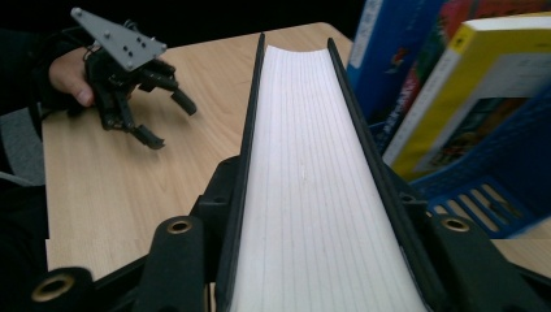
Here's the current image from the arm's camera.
camera to the rack at column 484, row 195 distance pls
I need it in centimeters. Roughly is fine. Just the number.
Answer: 39
What's the depth to the surface at column 203, row 252? I need it in centimeters. Roughly is fine. Just the number.
Answer: 6
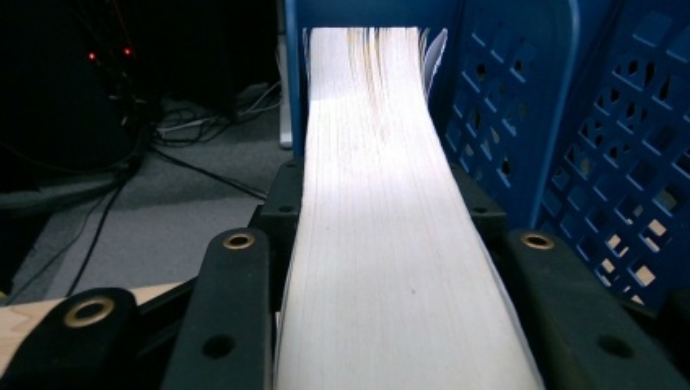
camera to the blue file rack at column 617, row 163 distance pls
I need it in centimeters. Roughly is fine. Just the number.
Answer: 18
What's the depth to the surface at column 64, row 190? I need it in centimeters. Roughly is fine. Just the number.
Answer: 129
